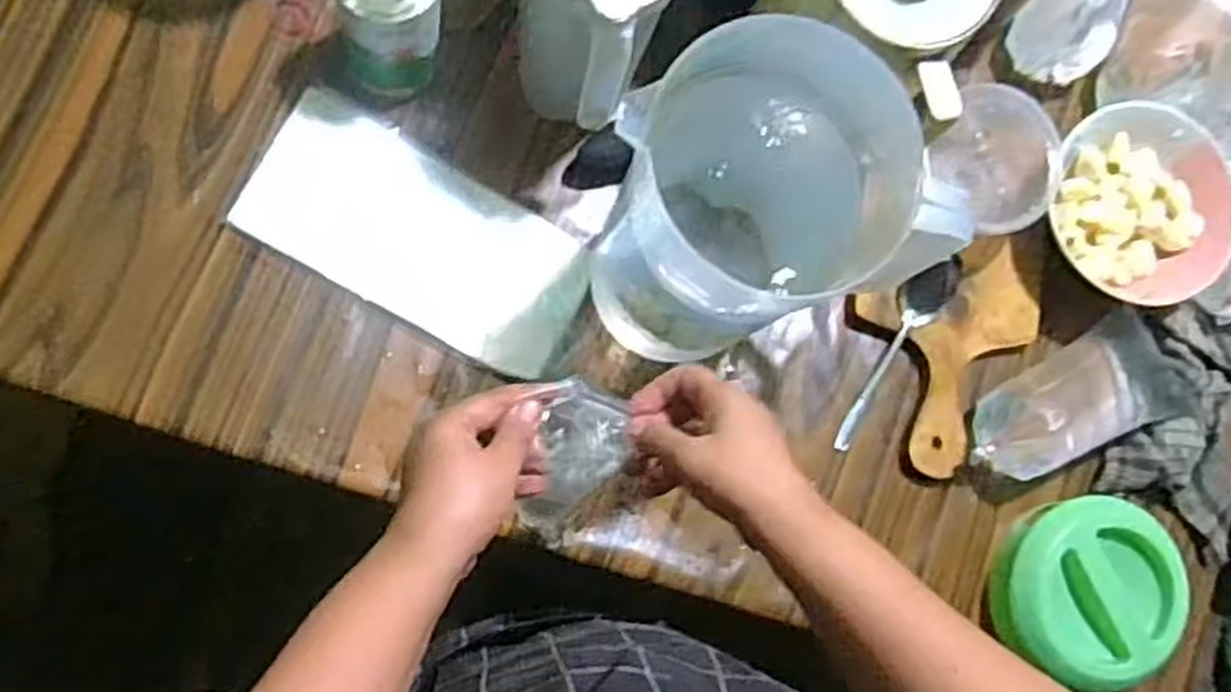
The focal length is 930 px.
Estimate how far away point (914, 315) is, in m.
0.736
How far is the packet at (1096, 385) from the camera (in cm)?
75.2
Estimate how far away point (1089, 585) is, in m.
0.736
